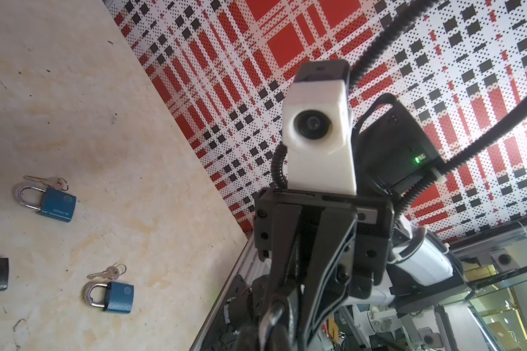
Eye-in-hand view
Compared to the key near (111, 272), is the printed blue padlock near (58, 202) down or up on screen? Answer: Up.
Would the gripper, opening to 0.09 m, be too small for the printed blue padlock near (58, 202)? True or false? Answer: False.
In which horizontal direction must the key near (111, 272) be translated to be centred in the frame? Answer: Right.
